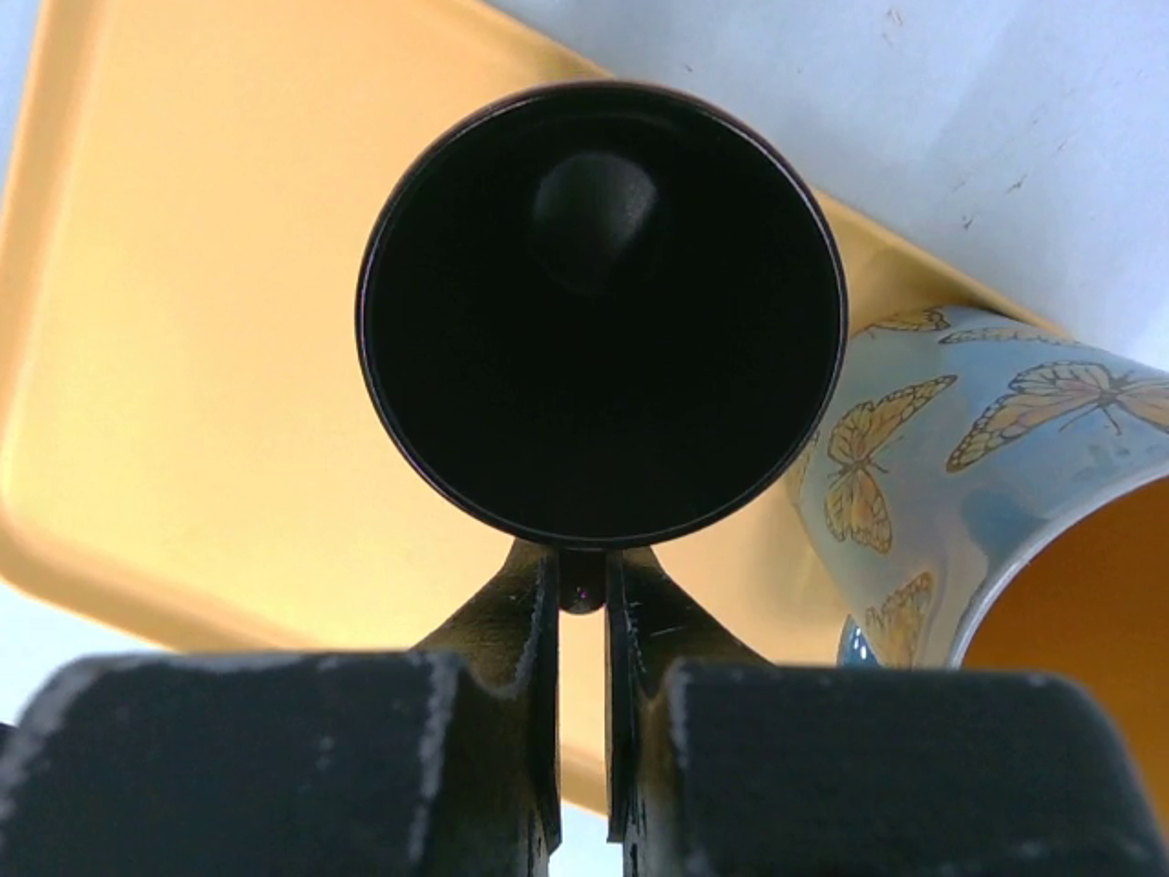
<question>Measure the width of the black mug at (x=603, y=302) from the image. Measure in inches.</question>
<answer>2.7 inches</answer>
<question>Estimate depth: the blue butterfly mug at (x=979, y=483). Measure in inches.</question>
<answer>4.8 inches</answer>
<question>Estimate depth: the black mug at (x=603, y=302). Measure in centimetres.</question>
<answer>17.7 centimetres</answer>
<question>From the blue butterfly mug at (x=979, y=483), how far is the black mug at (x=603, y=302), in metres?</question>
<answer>0.094 metres</answer>
